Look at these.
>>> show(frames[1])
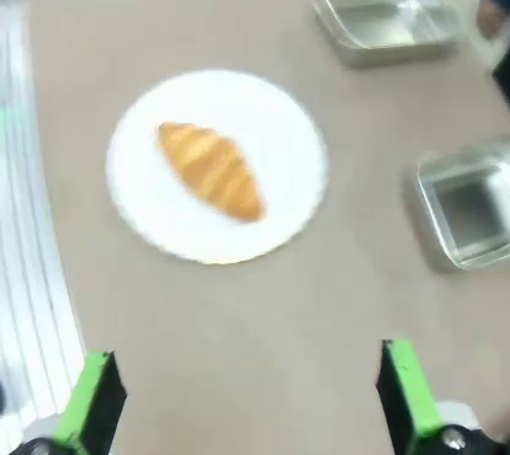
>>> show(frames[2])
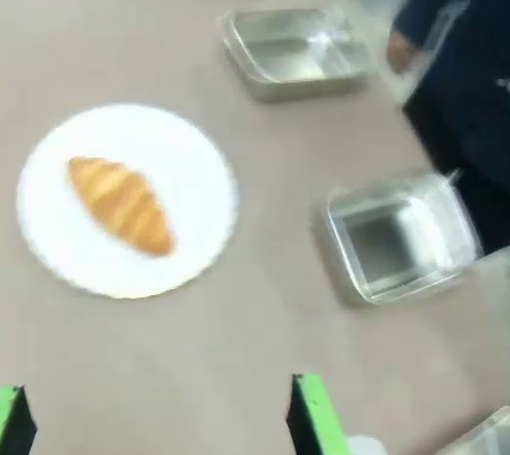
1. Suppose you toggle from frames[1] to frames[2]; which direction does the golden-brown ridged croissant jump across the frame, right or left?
Left
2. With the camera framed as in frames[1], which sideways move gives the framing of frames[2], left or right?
Right
